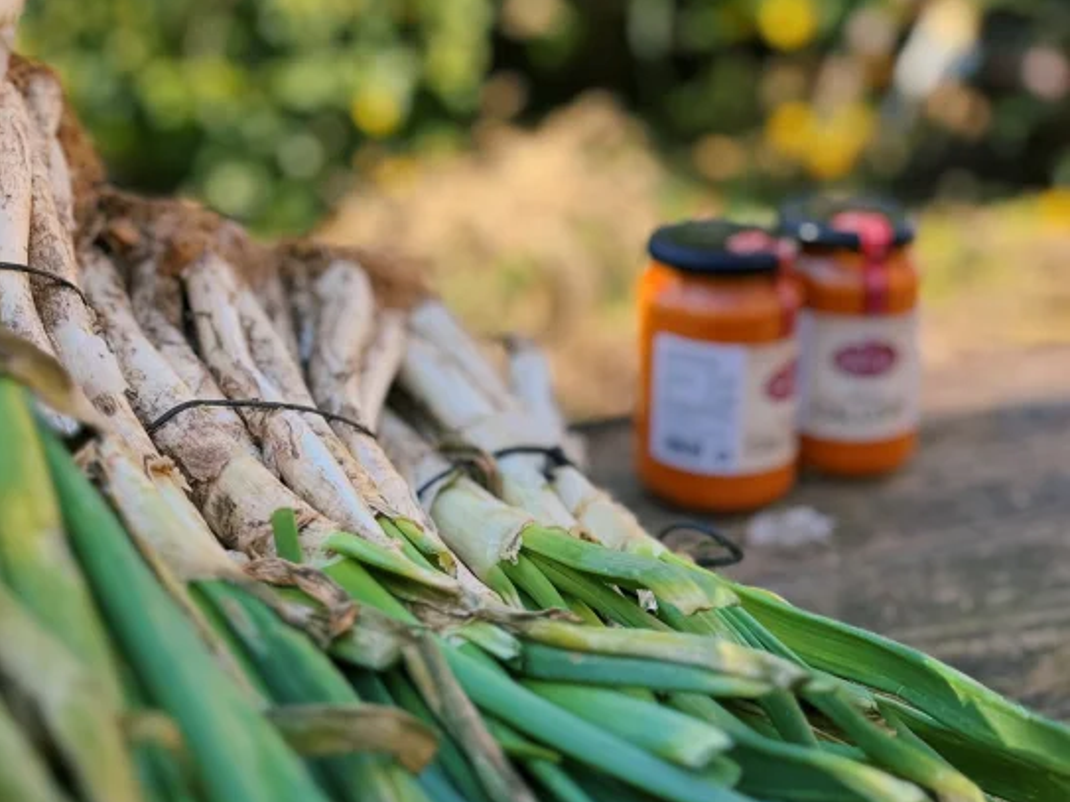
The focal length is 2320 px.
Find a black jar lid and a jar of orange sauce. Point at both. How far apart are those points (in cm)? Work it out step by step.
Black jar lid: pixel (716, 247), depth ≈ 105.7 cm
Jar of orange sauce: pixel (718, 367), depth ≈ 105.6 cm
Offset across the image ≈ 5.5 cm
Depth offset = 105.7 - 105.6 = 0.1 cm
Straight-line distance = sqrt(offset across the image^2 + depth offset^2) = sqrt(5.5^2 + 0.1^2) = 5.5 cm
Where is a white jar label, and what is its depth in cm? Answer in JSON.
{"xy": [724, 404], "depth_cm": 106.7}
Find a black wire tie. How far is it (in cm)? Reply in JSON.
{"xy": [42, 274], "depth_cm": 84.1}
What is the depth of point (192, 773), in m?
0.68
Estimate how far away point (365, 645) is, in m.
0.73
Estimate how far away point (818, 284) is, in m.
1.11
